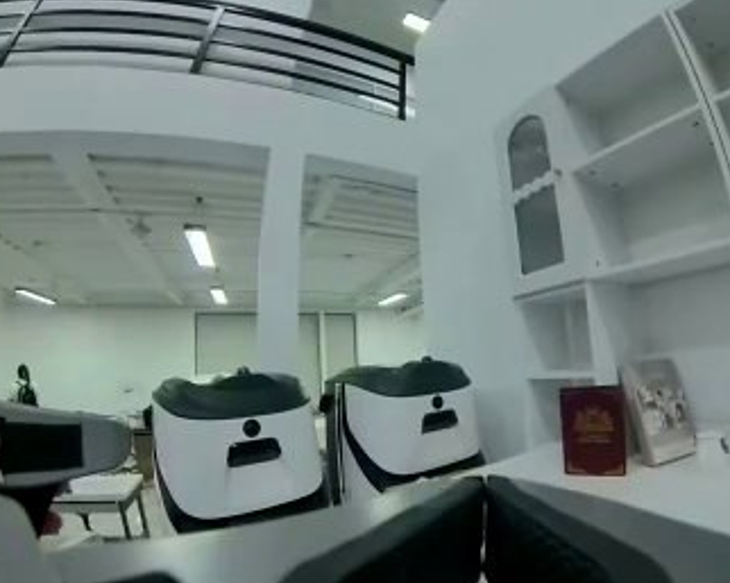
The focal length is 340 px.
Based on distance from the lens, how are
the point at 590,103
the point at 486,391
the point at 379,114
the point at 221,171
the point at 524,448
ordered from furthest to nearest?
the point at 221,171 > the point at 379,114 > the point at 486,391 > the point at 524,448 > the point at 590,103

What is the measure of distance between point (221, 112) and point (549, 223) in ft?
6.95

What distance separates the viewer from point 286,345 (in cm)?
197.8

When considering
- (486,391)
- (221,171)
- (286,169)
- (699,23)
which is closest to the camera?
(699,23)

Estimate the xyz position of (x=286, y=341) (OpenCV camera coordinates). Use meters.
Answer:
(-0.441, 0.273, 1.987)

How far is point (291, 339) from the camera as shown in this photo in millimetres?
1996

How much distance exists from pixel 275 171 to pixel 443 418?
173.5cm

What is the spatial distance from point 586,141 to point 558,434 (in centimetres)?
99.4

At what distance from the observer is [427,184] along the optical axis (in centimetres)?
231.5

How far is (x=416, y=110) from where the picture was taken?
261.7 centimetres

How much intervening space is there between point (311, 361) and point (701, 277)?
17.251 feet

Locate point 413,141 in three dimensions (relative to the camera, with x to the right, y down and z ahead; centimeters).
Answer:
(32.2, -114.3, 251.8)

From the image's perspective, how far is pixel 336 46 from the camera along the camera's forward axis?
280.9 cm

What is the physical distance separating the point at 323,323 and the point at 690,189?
519.6 centimetres

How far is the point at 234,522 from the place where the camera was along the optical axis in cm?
98.7

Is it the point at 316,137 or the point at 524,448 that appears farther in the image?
the point at 316,137

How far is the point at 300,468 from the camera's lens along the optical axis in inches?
44.56

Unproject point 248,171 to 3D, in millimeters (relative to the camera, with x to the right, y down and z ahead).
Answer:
(-1004, -985, 2919)

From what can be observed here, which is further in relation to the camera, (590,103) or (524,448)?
(524,448)

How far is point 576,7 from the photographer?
101.7 cm

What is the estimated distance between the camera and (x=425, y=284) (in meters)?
2.28

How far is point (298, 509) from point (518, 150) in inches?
56.23

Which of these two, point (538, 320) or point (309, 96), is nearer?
point (538, 320)
